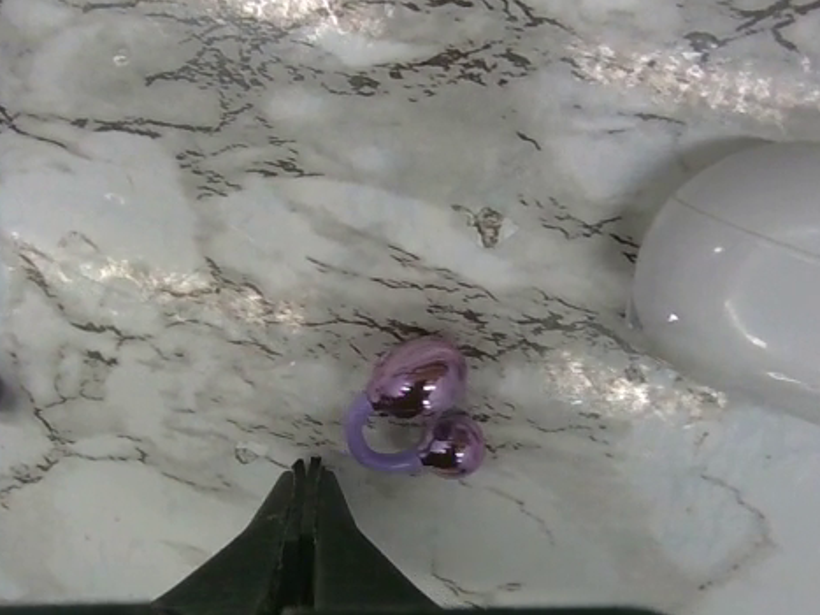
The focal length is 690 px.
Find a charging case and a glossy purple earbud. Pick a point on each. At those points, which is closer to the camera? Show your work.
Charging case: pixel (762, 287), depth ≈ 10.0 cm
Glossy purple earbud: pixel (420, 376), depth ≈ 12.9 cm
Compare the depths: 10.0 < 12.9
Answer: charging case
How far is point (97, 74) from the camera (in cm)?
12.4
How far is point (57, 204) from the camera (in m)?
0.135
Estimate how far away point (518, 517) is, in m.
0.148
